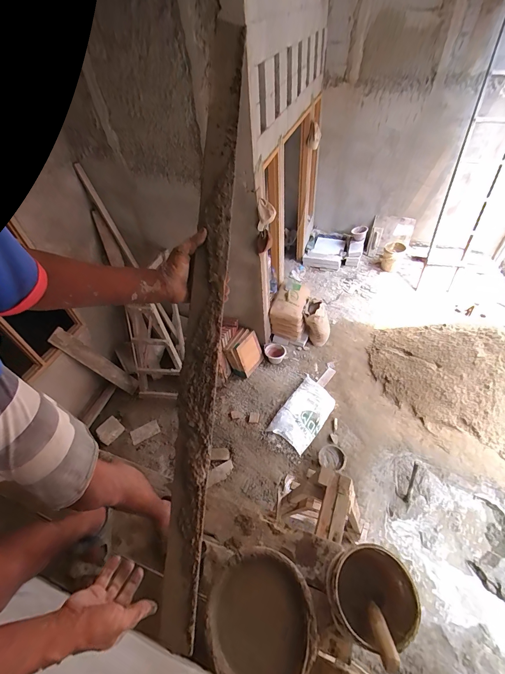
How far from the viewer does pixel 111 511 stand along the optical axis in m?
0.940

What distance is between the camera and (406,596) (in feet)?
2.358

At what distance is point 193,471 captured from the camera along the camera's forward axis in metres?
0.485

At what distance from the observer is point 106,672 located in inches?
51.63

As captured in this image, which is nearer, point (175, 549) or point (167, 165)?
point (175, 549)

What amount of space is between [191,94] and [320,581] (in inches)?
101.89

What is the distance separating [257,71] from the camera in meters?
1.979

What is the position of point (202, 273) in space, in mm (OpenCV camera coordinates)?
(-85, -107, 509)

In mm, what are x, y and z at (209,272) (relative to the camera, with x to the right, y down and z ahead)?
(-72, -110, 512)

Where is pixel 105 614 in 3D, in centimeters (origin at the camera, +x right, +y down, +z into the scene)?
(-19.8, 37.3, 40.7)

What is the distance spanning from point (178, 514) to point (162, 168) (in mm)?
2657

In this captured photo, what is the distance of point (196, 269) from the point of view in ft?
1.672

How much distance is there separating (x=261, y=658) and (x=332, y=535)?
409 mm

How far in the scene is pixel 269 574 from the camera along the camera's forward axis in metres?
0.733

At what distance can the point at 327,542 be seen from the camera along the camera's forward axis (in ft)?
2.915

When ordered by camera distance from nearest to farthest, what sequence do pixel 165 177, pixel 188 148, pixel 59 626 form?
pixel 59 626 < pixel 188 148 < pixel 165 177

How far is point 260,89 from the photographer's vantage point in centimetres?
208.3

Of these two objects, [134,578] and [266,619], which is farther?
[266,619]

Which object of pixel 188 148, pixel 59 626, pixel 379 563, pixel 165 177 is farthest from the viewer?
pixel 165 177

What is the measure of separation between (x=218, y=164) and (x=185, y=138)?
2.082 m

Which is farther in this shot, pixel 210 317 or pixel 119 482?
pixel 119 482

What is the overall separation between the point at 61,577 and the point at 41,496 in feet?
1.761

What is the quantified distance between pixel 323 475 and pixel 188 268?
0.881 meters
